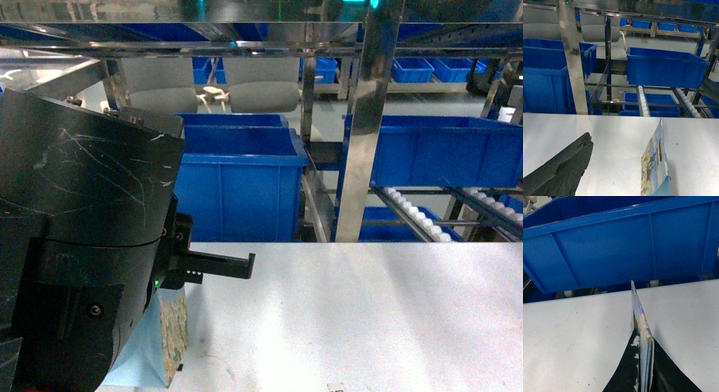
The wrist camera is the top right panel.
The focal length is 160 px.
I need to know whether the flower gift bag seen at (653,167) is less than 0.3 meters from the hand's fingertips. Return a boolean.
True

